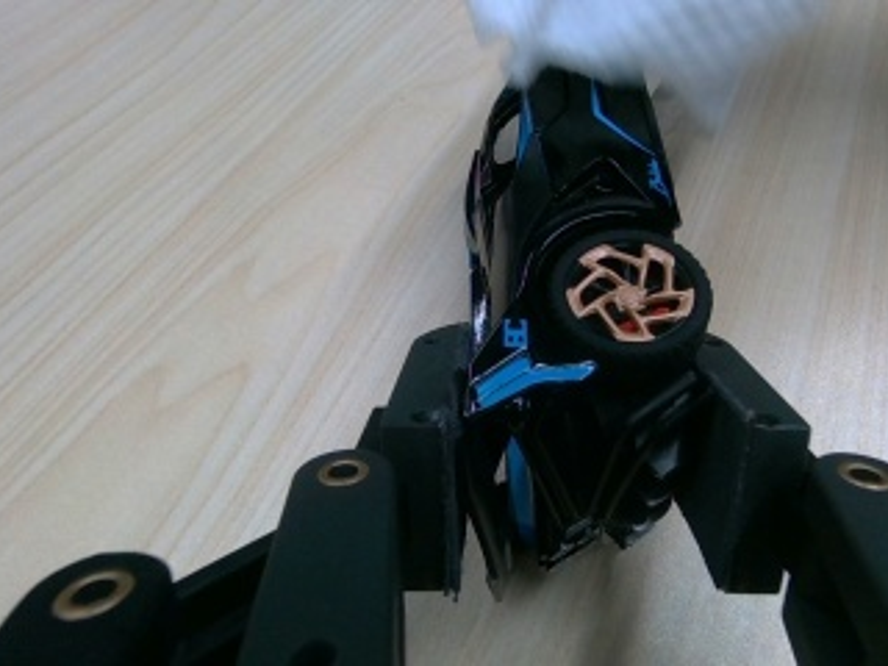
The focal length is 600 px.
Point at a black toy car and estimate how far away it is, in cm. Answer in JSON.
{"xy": [592, 298], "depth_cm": 7.2}
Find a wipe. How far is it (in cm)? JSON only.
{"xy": [645, 31], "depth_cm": 9.7}
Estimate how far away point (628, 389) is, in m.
0.077
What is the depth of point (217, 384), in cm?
15.4
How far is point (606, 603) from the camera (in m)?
0.118
